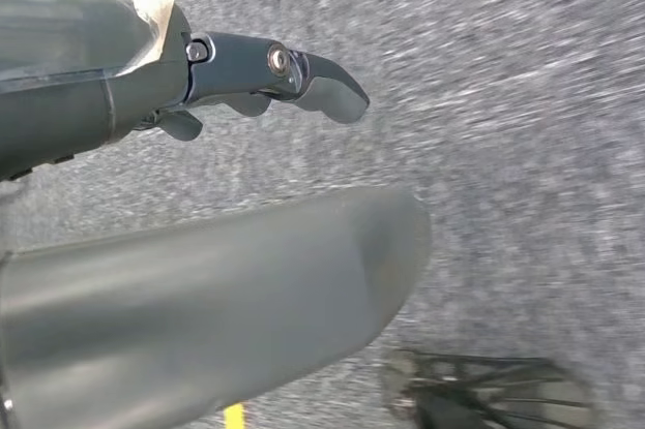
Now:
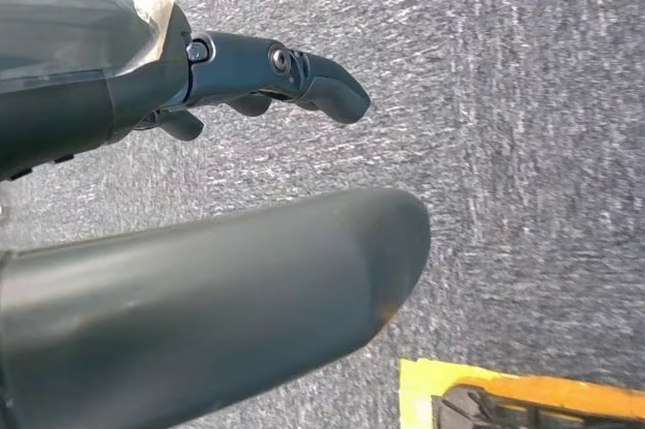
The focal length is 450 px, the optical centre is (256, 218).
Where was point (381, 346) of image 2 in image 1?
hidden
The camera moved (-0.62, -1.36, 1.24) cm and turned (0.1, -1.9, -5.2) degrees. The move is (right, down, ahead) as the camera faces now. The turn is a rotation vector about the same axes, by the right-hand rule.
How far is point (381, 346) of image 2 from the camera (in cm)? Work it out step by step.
Match in image 1: hidden, so can't triangulate
Depth ≈ 62.9 cm
